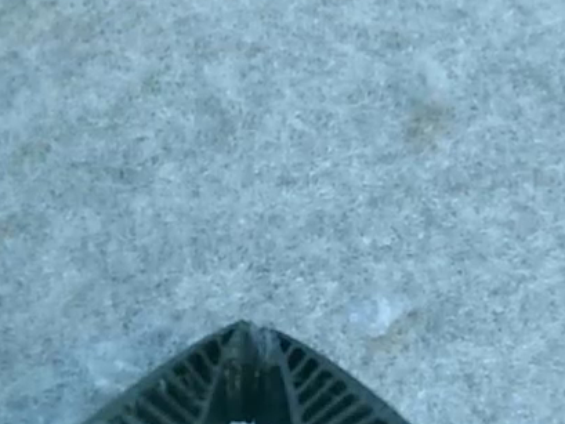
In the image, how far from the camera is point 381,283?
0.515 feet

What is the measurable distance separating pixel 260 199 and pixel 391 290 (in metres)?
0.040

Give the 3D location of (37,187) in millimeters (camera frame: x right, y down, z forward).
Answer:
(-63, -6, 162)

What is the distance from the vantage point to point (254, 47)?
0.175m

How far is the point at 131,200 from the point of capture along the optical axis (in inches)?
6.36

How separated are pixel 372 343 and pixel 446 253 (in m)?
0.030

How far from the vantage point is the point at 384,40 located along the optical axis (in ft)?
0.579

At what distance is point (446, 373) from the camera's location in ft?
0.496

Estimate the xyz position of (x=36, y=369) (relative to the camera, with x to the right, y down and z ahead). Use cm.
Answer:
(-5.9, 3.8, 14.9)

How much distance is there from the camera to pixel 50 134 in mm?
166

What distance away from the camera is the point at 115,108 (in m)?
0.169

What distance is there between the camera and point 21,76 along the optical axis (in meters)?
0.171

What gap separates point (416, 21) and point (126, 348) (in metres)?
0.118

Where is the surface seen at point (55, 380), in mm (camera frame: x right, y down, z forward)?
(-54, 40, 149)

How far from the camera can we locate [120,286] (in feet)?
0.510

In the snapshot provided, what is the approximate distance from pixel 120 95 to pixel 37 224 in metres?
0.041

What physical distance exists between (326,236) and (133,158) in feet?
0.180

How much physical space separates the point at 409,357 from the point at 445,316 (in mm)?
13
